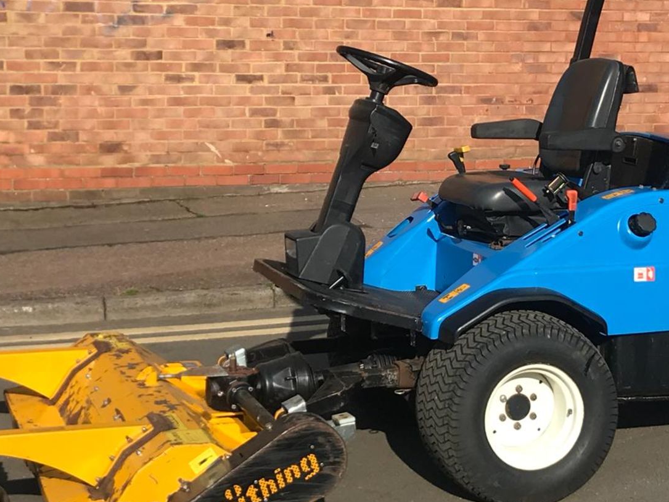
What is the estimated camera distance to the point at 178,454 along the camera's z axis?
395cm

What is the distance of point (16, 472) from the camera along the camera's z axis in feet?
16.4

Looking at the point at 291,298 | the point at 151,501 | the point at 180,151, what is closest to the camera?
the point at 151,501

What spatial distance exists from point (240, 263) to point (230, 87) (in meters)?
2.36

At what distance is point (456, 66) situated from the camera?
10.4 metres

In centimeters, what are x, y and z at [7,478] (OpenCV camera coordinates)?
(-131, 91, 495)

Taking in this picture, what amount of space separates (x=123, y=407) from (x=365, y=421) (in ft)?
4.85

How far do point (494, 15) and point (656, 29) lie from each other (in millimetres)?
1574

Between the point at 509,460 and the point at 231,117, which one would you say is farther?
the point at 231,117

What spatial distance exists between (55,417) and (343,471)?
139 centimetres

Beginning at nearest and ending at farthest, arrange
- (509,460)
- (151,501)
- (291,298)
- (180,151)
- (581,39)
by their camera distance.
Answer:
1. (151,501)
2. (509,460)
3. (581,39)
4. (291,298)
5. (180,151)

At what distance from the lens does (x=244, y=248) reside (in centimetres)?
847

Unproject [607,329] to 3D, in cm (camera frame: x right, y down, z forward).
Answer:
(106, 31, 473)

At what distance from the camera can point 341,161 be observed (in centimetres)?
493

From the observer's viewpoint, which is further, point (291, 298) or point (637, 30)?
point (637, 30)

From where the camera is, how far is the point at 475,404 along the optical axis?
4443 millimetres

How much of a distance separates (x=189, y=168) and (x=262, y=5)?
57.5 inches

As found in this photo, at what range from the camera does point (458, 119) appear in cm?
1050

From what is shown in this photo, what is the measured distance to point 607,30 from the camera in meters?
10.7

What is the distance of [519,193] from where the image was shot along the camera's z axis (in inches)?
198

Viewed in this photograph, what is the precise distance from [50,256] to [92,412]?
12.9 ft

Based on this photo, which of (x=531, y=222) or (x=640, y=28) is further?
(x=640, y=28)

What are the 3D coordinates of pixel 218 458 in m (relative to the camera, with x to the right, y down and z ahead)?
(-0.37, 0.66, 3.93)
